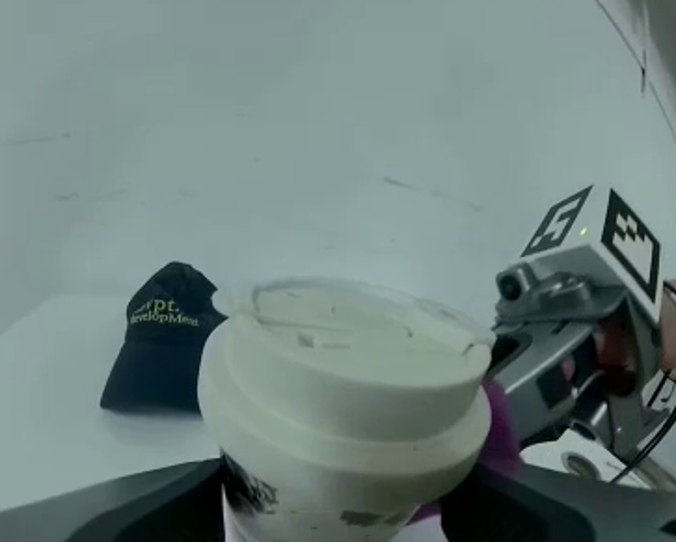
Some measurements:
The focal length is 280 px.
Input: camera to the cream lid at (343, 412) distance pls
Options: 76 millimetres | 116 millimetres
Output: 76 millimetres
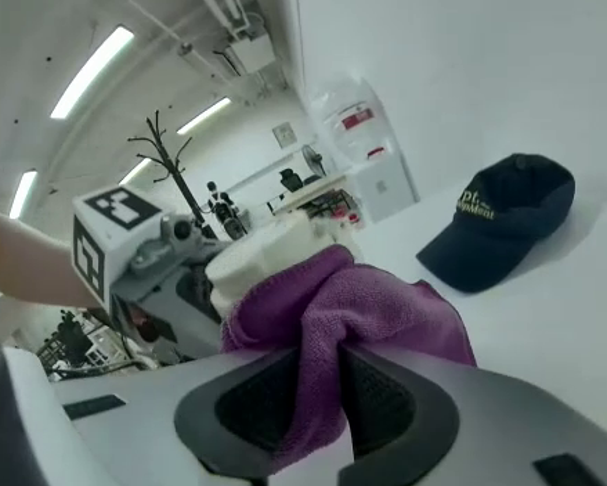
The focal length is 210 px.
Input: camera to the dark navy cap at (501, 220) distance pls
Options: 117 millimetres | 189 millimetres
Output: 189 millimetres
